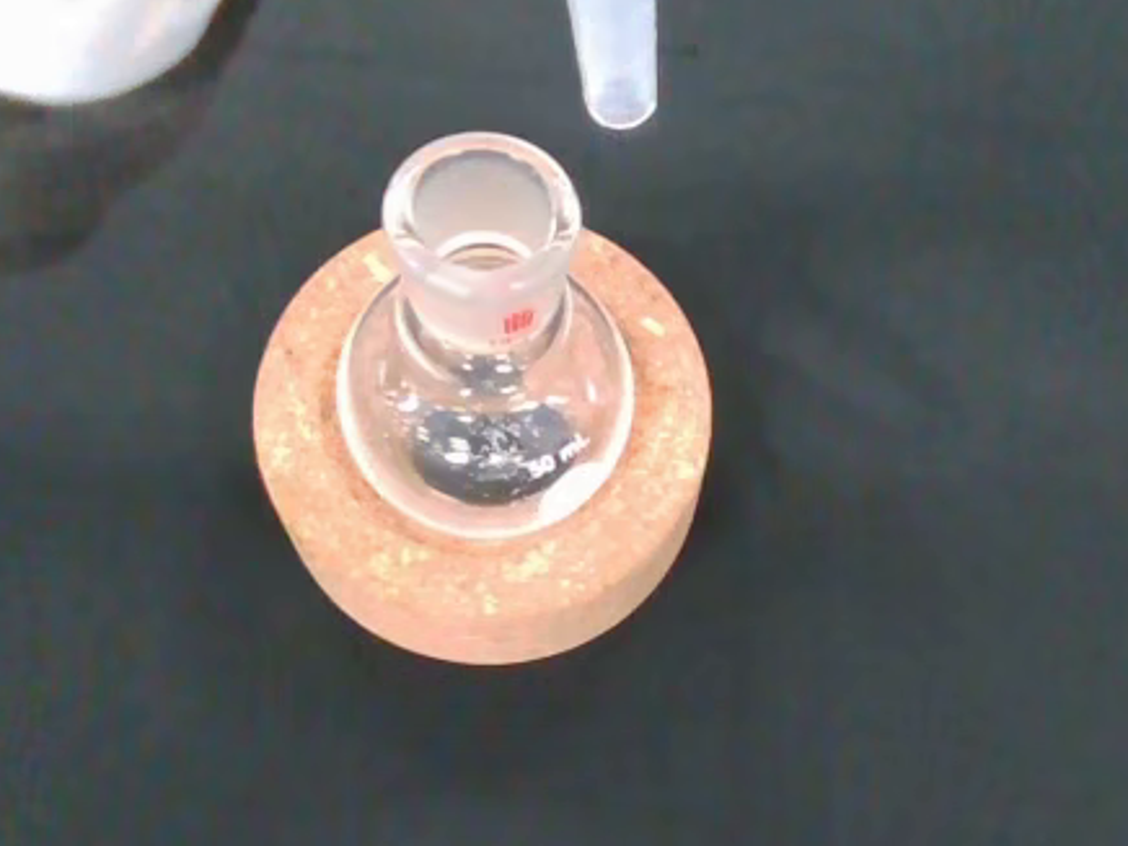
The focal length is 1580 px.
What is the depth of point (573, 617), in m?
0.27
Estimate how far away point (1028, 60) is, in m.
0.34
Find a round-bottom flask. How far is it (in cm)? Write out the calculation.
Position in the image: (487, 376)
Edges: (368, 306), (633, 377)
Size in pixels = √((633 - 368)² + (377 - 306)²) = 274 px
Physical size ≈ 4.6 cm
Distance = focal length × physical size / size in pixels = 1580 × 4.6 / 274 = 26.5 cm
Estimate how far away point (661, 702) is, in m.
0.29
